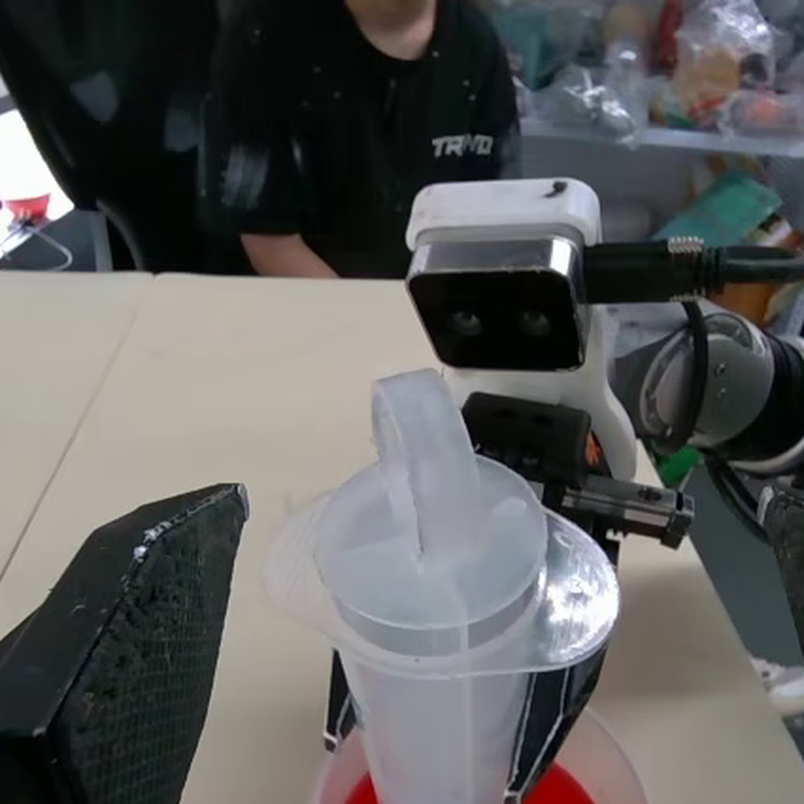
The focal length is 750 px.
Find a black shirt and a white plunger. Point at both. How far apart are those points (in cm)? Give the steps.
Black shirt: at (357, 112), depth ≈ 94.6 cm
White plunger: at (431, 493), depth ≈ 12.6 cm
Difference in the image plane ≈ 45.7 cm
Depth difference = 94.6 - 12.6 = 82.0 cm
Straight-line distance = √(difference in the image plane² + depth difference²) = √(45.7² + 82.0²) = 93.9 cm
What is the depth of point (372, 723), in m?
0.162
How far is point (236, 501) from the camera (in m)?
0.100
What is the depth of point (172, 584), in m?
0.078
